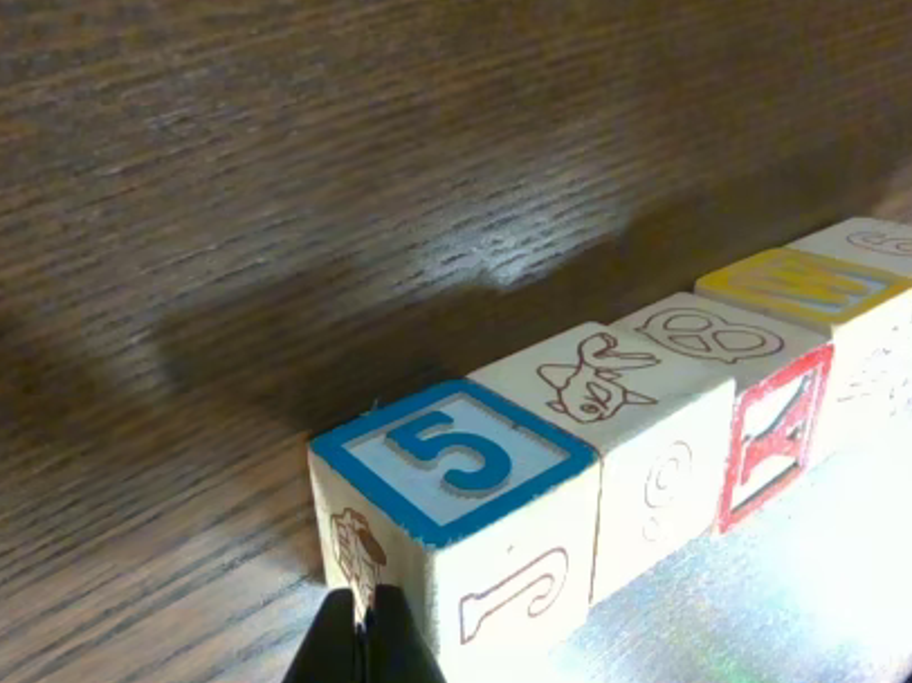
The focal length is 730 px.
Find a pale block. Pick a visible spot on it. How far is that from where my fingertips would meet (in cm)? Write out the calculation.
Where the fingertips would meet: pixel (363, 626), depth ~ 9.5 cm
Pale block: pixel (454, 481), depth ~ 9.5 cm
Ahead = object depth - fingertip depth = 9.5 - 9.5 = 0.0 cm
Right of the fingertips ~ 1.2 cm
Down from the fingertips ~ -1.9 cm
Total distance = sqrt(ahead**2 + right**2 + down**2) = sqrt(0.0**2 + 1.2**2 + (-1.9)**2) = 2.2 cm
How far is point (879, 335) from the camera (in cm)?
13.5
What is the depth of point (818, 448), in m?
0.14
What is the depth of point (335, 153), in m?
0.09
